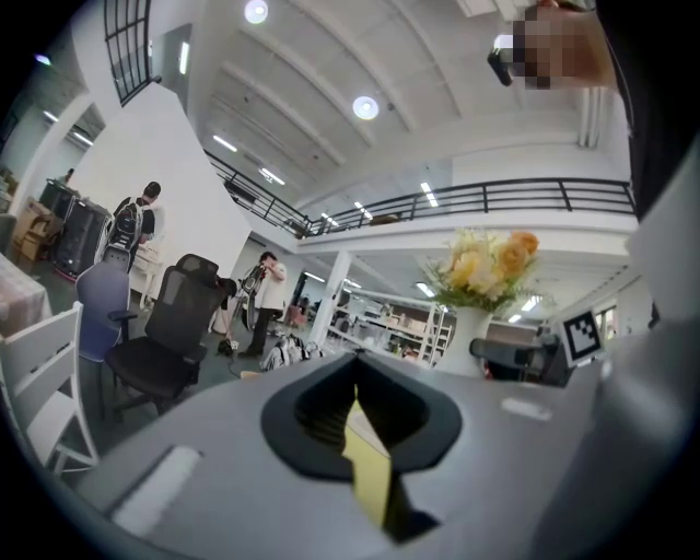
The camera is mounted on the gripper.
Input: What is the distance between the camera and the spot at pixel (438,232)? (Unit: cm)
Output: 229.2 centimetres
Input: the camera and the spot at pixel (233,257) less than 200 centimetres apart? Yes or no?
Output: no
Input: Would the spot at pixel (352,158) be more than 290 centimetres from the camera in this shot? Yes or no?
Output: yes
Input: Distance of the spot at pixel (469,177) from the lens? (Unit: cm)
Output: 261.6 centimetres
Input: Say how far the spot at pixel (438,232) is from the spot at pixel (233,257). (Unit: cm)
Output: 358.0 centimetres
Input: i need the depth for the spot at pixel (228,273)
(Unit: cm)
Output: 266.8 centimetres
